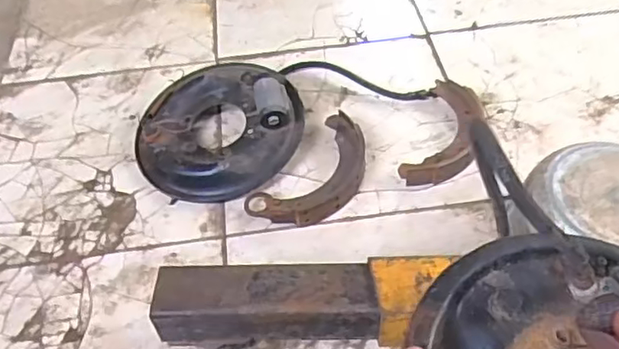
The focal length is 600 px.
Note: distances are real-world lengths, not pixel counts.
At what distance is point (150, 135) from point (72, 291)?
0.851 feet

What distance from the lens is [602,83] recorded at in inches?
40.25

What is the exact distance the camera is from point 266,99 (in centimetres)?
91.4

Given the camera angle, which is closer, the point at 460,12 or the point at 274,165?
the point at 274,165

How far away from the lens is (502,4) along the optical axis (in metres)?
1.17

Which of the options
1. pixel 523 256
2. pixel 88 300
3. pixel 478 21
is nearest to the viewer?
pixel 523 256

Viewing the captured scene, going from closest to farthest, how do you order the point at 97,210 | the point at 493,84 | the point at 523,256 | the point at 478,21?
the point at 523,256 < the point at 97,210 < the point at 493,84 < the point at 478,21

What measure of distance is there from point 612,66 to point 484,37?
22.3cm

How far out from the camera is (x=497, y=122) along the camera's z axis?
3.189ft

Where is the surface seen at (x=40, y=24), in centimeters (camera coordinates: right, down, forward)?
(-52.9, -29.5, 118.0)

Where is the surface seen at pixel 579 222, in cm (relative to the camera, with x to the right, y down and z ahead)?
(31.6, 5.6, 70.4)

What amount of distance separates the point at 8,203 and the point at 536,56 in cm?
91.5

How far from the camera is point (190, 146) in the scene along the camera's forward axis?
0.94 metres

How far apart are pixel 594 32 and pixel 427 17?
303 mm

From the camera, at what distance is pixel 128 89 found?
105.9cm

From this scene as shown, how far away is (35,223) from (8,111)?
25.3 centimetres

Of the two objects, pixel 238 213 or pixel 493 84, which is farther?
pixel 493 84

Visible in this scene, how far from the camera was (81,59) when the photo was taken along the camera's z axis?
43.83 inches

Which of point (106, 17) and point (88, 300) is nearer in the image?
point (88, 300)

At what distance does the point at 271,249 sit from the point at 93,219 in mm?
277

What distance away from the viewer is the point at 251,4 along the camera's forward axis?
1.21 meters

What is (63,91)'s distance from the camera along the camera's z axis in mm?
1064

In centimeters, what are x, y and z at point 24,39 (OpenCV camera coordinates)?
(-54.7, -25.8, 115.2)
